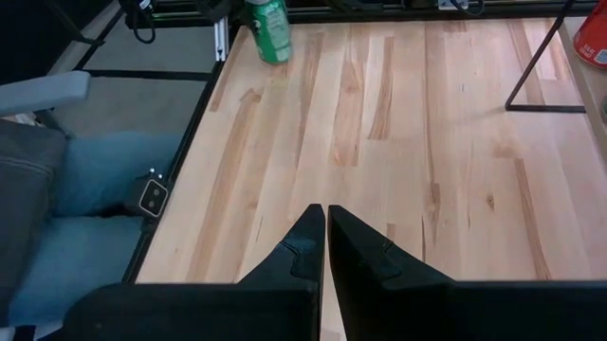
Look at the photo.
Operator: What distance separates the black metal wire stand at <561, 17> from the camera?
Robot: ~33.1 centimeters
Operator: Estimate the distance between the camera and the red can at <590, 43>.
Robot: ~28.2 centimeters
